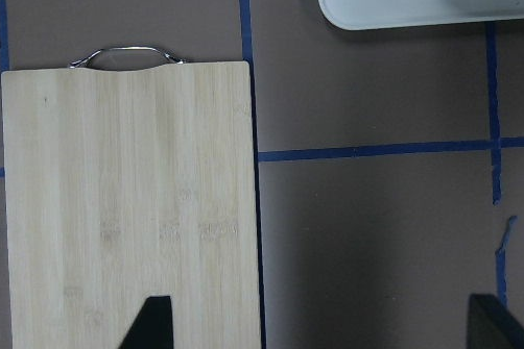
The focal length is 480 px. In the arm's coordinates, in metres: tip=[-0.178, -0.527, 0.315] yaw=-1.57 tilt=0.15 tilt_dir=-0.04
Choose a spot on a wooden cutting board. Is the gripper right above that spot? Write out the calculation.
Wooden cutting board: pixel (131, 164)
Spot straight below the gripper: (292, 204)
Offset right in the image ≈ -0.155 m
Offset up in the image ≈ 0.043 m
Image right, in the arm's axes = (cos(yaw), sin(yaw)) = (cos(-1.57), sin(-1.57)) = (0.001, -1.000)
Image up, in the arm's axes = (-sin(yaw), cos(yaw)) = (1.000, 0.001)
Move = offset right × image right + offset up × image up = -0.155 × (0.001, -1.000) + 0.043 × (1.000, 0.001) = (0.043, 0.155) m
Target = tip + move = (-0.178, -0.527) + (0.043, 0.155) = (-0.135, -0.372) m
Length of the move = √(0.043² + 0.155²) = 0.161 m
Lined up (within 0.02 m)? 0.161 ≥ 0.02, so no
